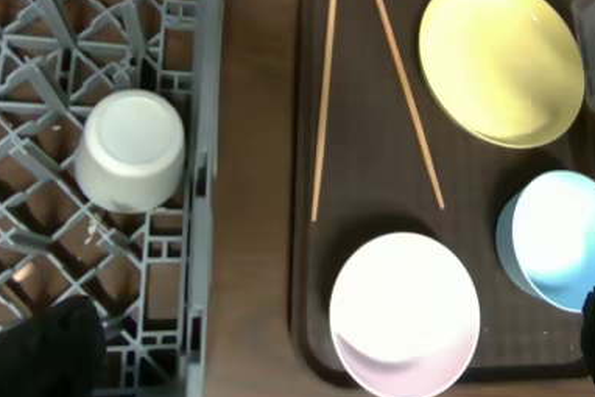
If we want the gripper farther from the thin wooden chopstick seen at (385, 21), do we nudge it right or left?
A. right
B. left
B. left
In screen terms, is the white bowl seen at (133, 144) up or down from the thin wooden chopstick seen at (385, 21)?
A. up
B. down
B. down
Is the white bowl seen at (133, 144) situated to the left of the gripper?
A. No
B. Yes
B. Yes
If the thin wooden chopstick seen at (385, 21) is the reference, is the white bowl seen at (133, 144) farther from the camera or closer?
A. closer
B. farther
A. closer
